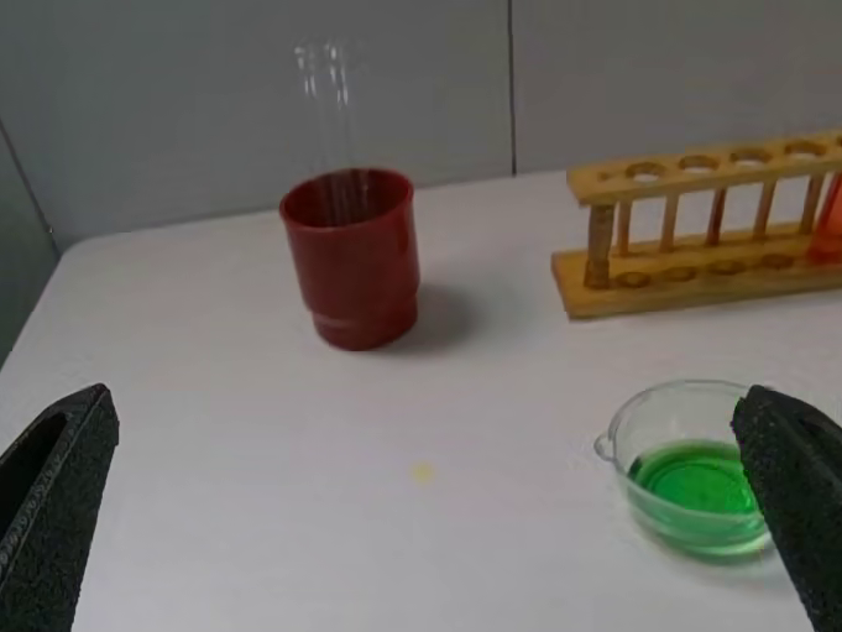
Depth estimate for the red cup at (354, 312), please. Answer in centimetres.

49.0 cm.

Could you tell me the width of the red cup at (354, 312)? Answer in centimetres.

7.3 cm.

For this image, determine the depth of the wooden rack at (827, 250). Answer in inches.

19.2 in.

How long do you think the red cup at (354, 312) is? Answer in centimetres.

11.5 cm.

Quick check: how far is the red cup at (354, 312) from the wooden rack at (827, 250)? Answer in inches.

11.6 in.

